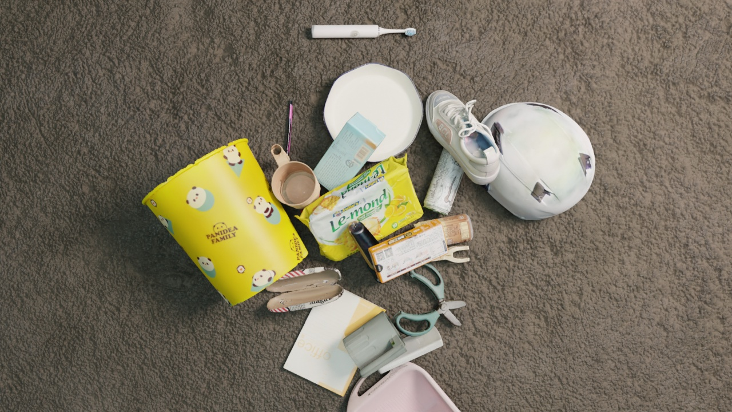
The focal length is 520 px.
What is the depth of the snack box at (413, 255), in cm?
103.8
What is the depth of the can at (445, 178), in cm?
109.8
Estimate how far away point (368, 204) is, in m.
1.02
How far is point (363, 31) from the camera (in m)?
1.10
